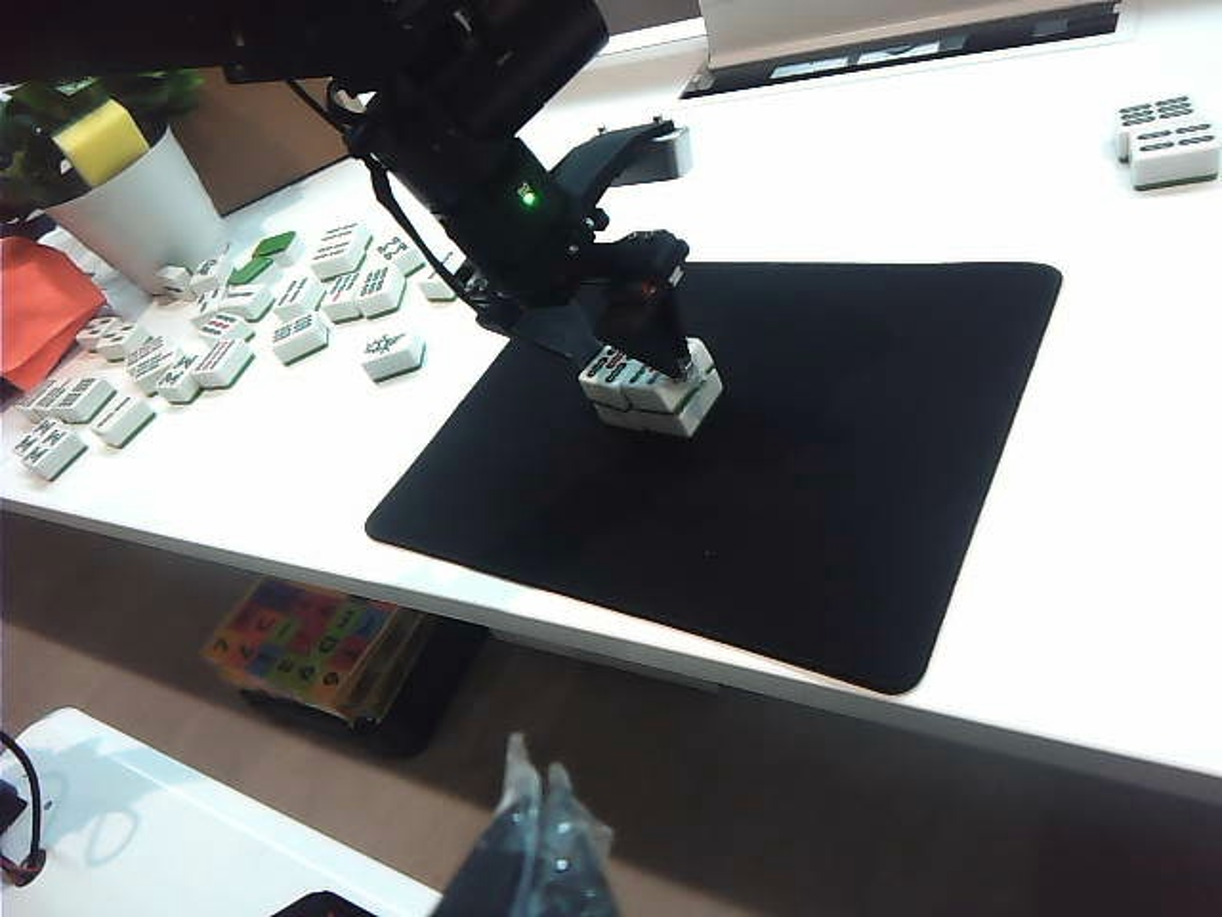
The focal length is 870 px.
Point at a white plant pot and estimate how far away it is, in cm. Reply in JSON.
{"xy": [146, 220], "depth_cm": 92.1}
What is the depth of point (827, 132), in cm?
70.7
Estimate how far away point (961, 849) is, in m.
1.038
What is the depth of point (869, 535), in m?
0.424
